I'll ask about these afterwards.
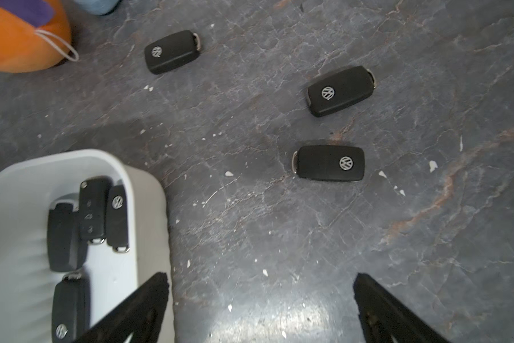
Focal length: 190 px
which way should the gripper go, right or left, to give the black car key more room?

left

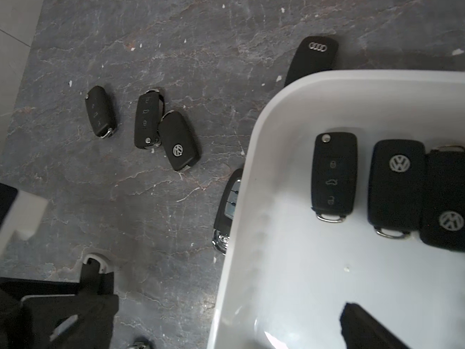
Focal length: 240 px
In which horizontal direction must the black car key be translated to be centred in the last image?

left

